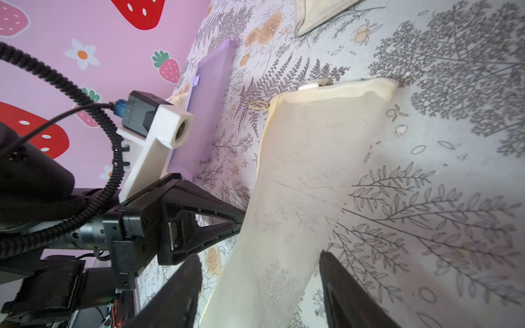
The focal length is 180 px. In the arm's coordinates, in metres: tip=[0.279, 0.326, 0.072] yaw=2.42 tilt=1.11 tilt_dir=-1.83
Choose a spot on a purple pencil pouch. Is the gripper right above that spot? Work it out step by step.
Purple pencil pouch: pixel (210, 80)
Spot straight below the gripper: (315, 264)
Gap right in the image ≈ -0.143 m
Gap up in the image ≈ 0.262 m
Image right, in the arm's axes = (cos(yaw), sin(yaw)) = (cos(2.42), sin(2.42)) = (-0.751, 0.661)
Image up, in the arm's axes = (-sin(yaw), cos(yaw)) = (-0.661, -0.751)
Move = gap right · image right + gap up · image up = -0.143 · (-0.751, 0.661) + 0.262 · (-0.661, -0.751) = (-0.066, -0.291) m
New position = tip + move = (0.279, 0.326) + (-0.066, -0.291) = (0.213, 0.035) m
Length of the move = √((-0.066)² + (-0.291)²) = 0.298 m
Lined up (within 0.02 m)? 0.298 ≥ 0.02, so no
